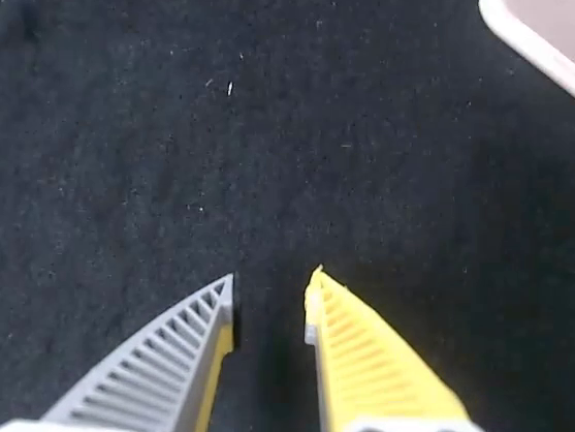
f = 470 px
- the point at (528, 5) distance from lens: 14.9 cm.
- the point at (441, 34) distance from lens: 17.0 cm.
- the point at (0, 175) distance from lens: 15.6 cm.
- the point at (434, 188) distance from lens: 15.6 cm.
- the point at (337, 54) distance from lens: 16.8 cm.
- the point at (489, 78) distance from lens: 16.5 cm.
